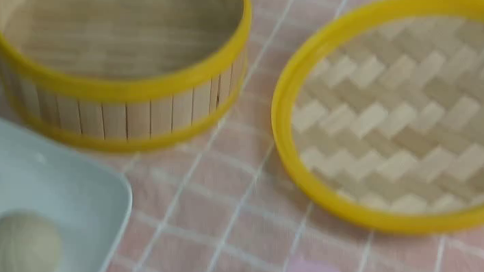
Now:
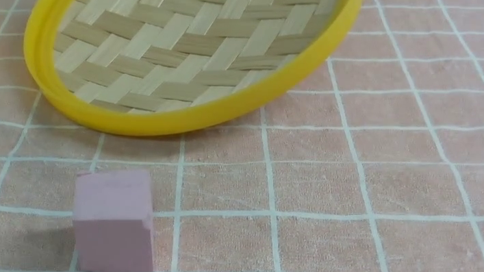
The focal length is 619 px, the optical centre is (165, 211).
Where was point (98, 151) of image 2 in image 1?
[305, 217]
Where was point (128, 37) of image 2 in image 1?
[357, 111]
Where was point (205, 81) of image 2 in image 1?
[410, 187]
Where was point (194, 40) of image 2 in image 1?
[412, 135]
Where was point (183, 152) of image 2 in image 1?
[370, 242]
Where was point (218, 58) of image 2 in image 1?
[425, 165]
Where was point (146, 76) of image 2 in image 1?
[361, 158]
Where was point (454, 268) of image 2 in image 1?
out of view
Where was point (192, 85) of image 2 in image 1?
[399, 187]
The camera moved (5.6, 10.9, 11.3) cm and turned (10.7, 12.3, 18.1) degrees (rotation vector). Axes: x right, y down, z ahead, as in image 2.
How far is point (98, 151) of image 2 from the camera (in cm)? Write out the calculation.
In image 1: (305, 217)
Lens distortion: small
Corrected for the turn = (305, 217) rotated by (-10.7, -12.3, -18.1) degrees = (186, 308)
Parallax in y = 308 - 151 = 157 px
Pixels from centre = 308 - 211 = 97 px
Depth = (focal length * move down - pixels from centre * move ahead) / parallax = (619 * 10.9 - 97 * 11.3) / 157 = (6747.1 - 1096.1) / 157 = 5651 / 157 = 36.0 cm
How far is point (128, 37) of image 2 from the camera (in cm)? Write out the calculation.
In image 1: (357, 111)
Lens distortion: small
Corrected for the turn = (357, 111) rotated by (-10.7, -12.3, -18.1) degrees = (198, 196)
Parallax in y = 196 - 37 = 159 px
Pixels from centre = 196 - 211 = -15 px
Depth = (focal length * move down - pixels from centre * move ahead) / parallax = (619 * 10.9 - (-15) * 11.3) / 159 = (6747.1 - (-169.5)) / 159 = 6916.6 / 159 = 43.5 cm
